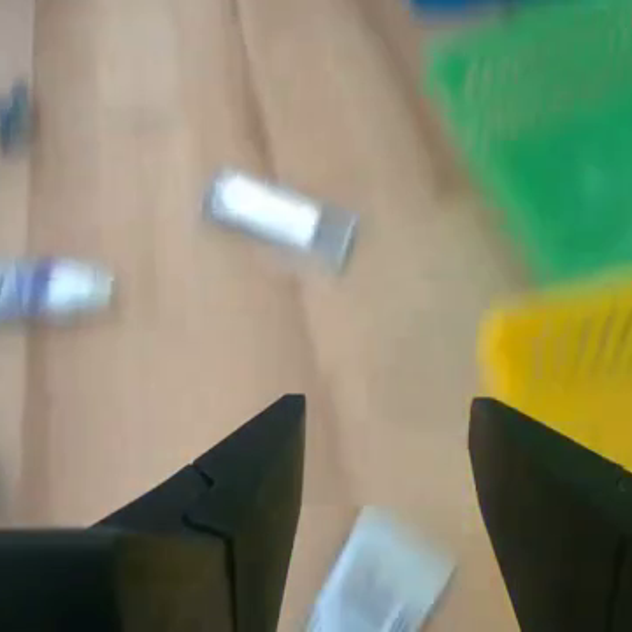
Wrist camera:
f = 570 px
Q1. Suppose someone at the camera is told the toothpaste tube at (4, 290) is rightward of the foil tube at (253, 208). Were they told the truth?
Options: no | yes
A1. no

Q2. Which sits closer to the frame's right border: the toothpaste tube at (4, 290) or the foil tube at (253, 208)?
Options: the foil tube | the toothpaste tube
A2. the foil tube

